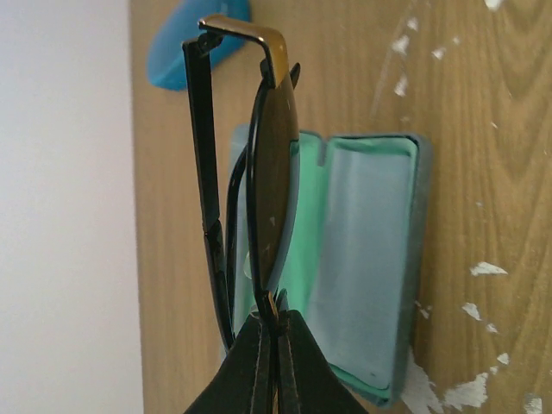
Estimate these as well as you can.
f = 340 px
<question>depth from camera for point (90, 400)
(in centimetres) Roughly is fine. Format: JSON</question>
<answer>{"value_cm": 50}</answer>
<question>Tell me how far into the scene point (222, 106) sits, measured from the camera. (in centimetres) Roughly is fine. Format: JSON</question>
<answer>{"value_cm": 33}</answer>
<question>Point (470, 372) and point (70, 251): which of them is farther from the lens? Format: JSON</question>
<answer>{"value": "point (70, 251)"}</answer>
